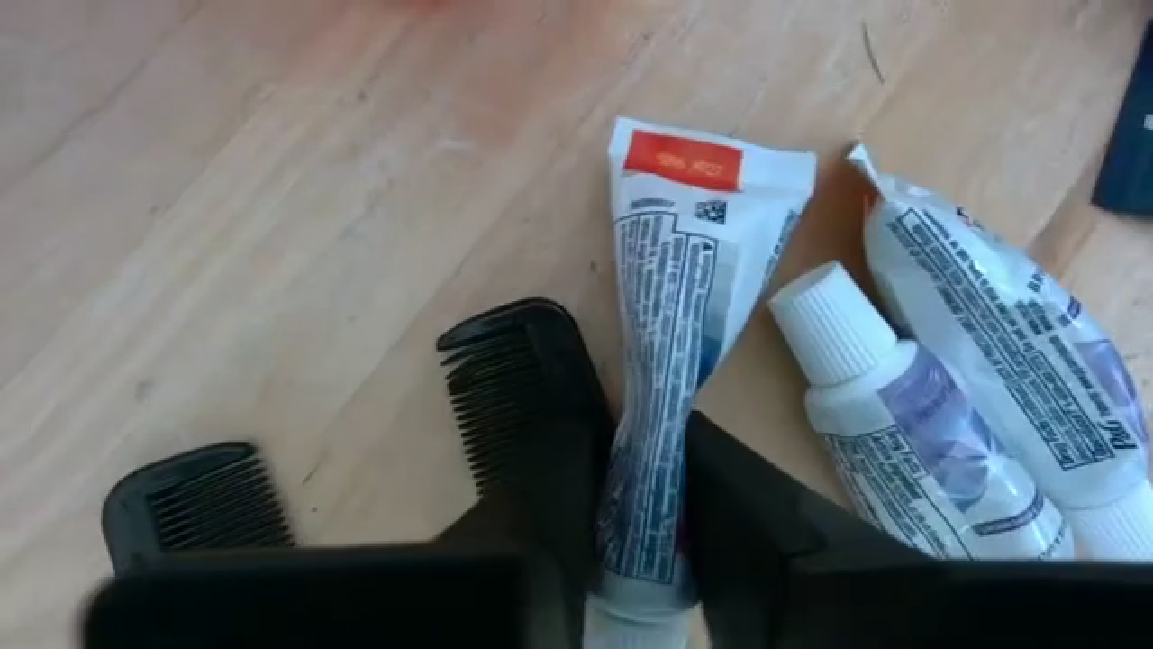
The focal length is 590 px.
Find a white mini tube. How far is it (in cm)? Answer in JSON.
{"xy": [975, 300], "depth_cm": 9.3}
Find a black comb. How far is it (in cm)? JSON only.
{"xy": [190, 503], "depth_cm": 10.3}
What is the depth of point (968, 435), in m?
0.09
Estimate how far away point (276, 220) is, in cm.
10.4
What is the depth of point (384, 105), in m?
0.10
